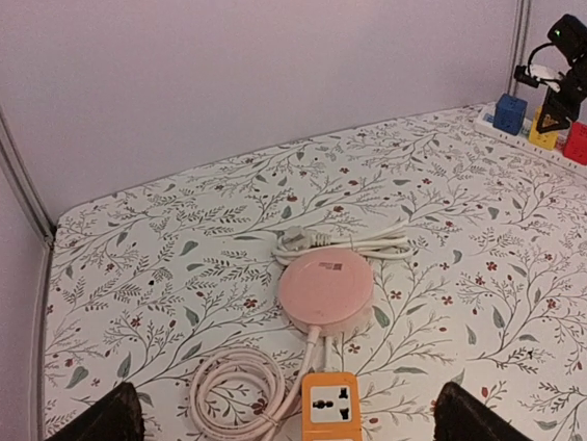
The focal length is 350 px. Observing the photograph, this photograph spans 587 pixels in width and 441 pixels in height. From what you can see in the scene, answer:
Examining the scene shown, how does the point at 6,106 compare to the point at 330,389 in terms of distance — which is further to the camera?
the point at 6,106

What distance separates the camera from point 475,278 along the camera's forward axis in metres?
0.400

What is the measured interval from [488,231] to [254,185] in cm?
37.4

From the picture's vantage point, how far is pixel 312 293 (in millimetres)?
358

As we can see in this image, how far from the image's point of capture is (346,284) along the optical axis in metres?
0.356

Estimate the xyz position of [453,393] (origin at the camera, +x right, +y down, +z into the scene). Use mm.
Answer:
(45, 48, 84)

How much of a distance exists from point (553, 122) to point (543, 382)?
500 millimetres

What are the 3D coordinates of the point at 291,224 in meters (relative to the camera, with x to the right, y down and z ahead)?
(-0.003, 0.005, 0.499)

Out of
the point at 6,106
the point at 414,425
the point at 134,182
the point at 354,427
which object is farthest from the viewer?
the point at 134,182

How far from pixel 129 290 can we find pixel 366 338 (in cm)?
29.4

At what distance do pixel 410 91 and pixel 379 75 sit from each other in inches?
4.00

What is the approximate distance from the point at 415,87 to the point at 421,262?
48.4 cm

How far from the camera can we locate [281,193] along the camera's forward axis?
55.6cm

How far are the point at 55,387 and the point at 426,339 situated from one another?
1.348ft

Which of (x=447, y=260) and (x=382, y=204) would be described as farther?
(x=382, y=204)

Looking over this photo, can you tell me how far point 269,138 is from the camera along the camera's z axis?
0.669m

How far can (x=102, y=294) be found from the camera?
0.408 m

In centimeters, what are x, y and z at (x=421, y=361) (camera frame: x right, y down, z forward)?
(13.0, 14.1, 32.3)

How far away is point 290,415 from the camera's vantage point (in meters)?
0.291

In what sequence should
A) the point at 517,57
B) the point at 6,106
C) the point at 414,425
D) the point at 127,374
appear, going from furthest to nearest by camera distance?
the point at 517,57 > the point at 6,106 > the point at 127,374 > the point at 414,425

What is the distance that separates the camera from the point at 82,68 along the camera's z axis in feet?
1.466

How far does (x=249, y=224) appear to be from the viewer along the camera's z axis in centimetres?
50.3

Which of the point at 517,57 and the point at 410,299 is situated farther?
the point at 517,57
